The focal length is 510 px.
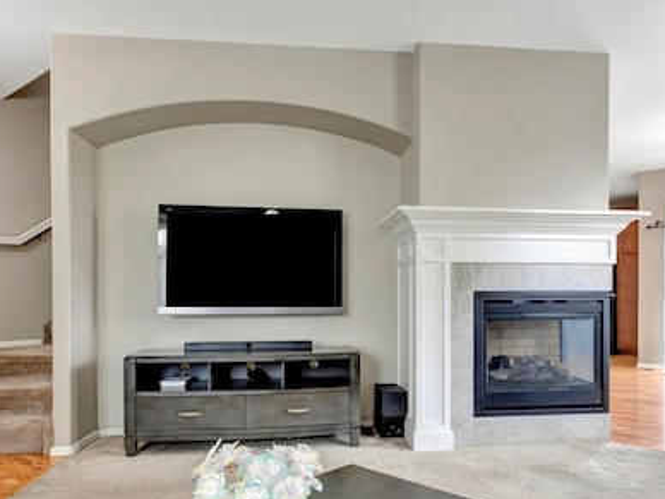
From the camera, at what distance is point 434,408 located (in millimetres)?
3330

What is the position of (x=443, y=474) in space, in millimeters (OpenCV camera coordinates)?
(639, 1297, 2803)

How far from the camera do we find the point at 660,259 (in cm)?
674

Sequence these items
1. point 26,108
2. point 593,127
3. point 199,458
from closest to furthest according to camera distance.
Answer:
point 199,458 → point 593,127 → point 26,108

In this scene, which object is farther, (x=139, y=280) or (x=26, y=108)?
(x=26, y=108)

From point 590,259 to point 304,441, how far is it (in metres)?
2.39

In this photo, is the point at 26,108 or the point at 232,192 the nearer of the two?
the point at 232,192

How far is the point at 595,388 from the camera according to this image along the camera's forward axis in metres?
3.51

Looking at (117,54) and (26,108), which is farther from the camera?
(26,108)

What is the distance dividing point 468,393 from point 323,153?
82.4 inches

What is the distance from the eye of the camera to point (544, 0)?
309 cm

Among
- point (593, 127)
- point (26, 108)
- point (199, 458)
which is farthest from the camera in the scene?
point (26, 108)

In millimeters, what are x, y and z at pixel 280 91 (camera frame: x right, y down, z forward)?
(-356, -1072, 3623)

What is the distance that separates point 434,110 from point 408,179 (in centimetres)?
52

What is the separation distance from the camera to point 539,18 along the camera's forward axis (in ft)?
10.7

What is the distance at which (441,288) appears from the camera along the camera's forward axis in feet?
11.2

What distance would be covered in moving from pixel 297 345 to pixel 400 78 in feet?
6.75

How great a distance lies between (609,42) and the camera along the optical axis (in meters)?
3.57

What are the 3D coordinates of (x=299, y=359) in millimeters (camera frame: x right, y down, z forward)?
(-219, 736, 3323)

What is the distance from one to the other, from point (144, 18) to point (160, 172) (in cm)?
103

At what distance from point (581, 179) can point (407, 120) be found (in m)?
1.31

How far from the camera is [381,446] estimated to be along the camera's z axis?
10.9 feet

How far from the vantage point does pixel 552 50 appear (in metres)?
3.69
